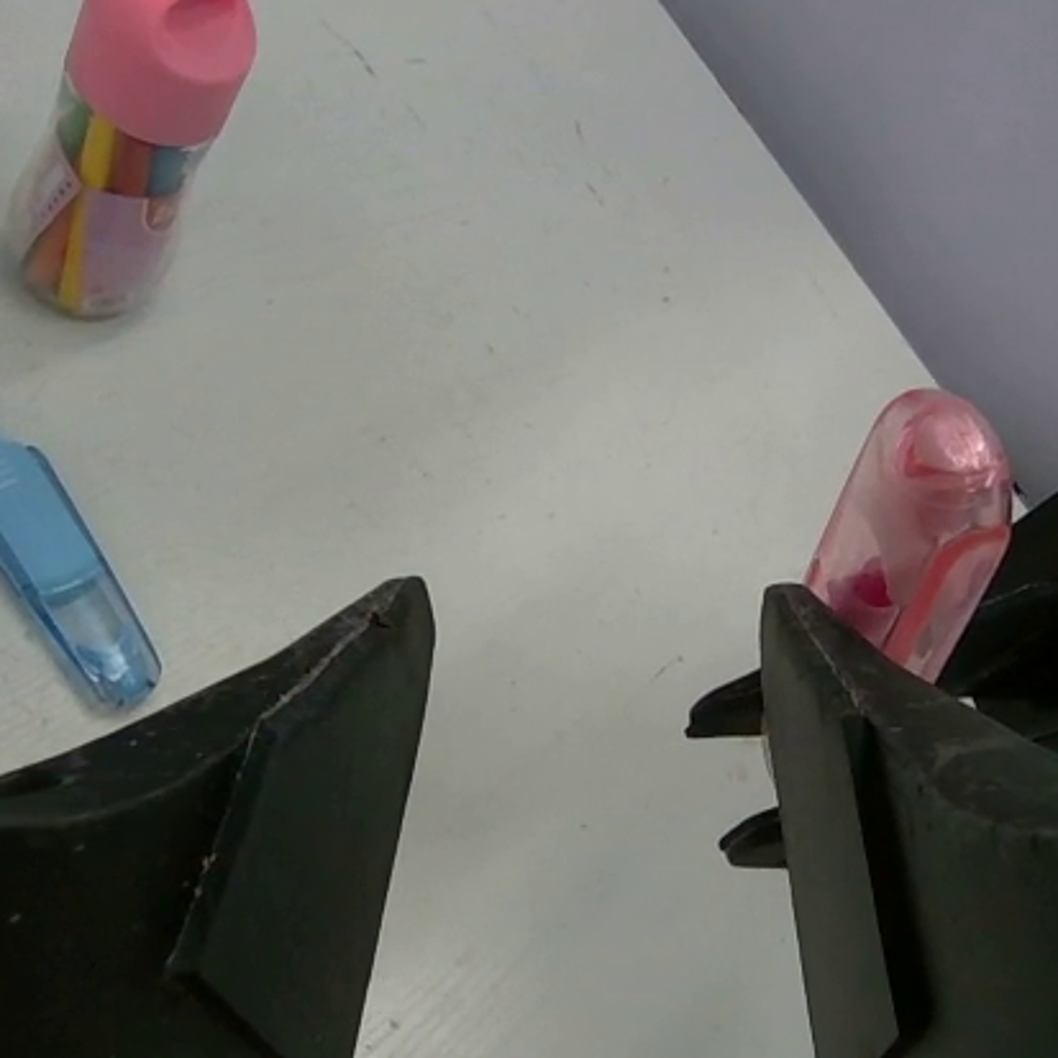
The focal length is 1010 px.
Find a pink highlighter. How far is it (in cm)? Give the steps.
Pixel: (918, 531)
Endpoints: (844, 489), (996, 565)
Span in the image = √((996 - 844)² + (565 - 489)²) = 170 px
True span ≈ 1.9 cm
Distance from the camera = focal length × true span / span in the image = 1010 × 1.9 / 170 = 11.3 cm
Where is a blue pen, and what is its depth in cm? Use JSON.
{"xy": [8, 493], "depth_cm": 29.0}
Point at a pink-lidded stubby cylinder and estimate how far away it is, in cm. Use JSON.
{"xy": [162, 52], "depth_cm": 25.1}
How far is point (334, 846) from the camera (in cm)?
10.4
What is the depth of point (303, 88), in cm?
44.5
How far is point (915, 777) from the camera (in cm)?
7.7
